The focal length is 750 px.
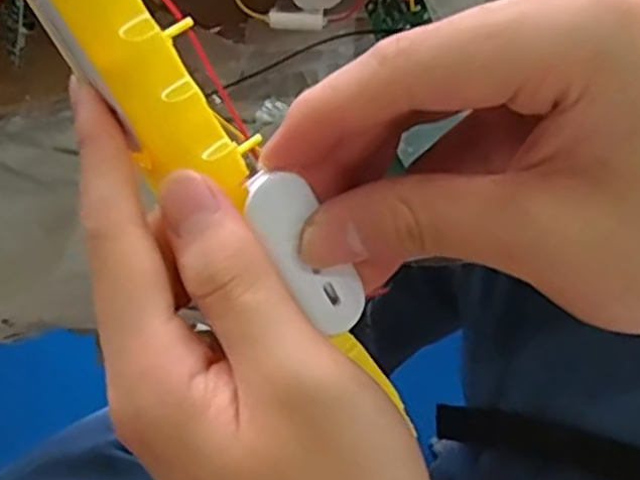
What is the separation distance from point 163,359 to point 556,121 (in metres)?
0.100

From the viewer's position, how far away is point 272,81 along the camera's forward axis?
1.077ft

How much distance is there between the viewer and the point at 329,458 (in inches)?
6.35

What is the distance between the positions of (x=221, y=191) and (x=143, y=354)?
1.72 inches

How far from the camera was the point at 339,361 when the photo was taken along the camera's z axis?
0.171 m

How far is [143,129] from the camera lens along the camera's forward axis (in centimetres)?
18.8

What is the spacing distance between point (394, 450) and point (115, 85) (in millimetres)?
111

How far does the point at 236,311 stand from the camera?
0.557ft

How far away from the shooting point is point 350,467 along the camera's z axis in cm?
16.3

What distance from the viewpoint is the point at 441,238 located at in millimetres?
178

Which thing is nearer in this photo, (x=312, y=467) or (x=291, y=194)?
(x=312, y=467)

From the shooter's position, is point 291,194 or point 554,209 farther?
point 291,194

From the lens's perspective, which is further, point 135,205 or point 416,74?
point 135,205

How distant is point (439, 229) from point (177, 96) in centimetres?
7.2

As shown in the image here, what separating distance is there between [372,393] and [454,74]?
74 mm

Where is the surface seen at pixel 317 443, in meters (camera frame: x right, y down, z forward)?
(0.000, 0.043, 0.161)

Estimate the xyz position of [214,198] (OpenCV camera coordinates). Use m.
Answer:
(-0.026, -0.010, 0.181)

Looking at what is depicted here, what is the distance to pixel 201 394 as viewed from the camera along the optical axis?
16.8 cm

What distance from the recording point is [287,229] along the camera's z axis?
0.189 metres

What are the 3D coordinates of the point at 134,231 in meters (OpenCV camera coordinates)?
(-0.045, -0.002, 0.180)

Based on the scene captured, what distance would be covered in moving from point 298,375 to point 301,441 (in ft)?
0.045
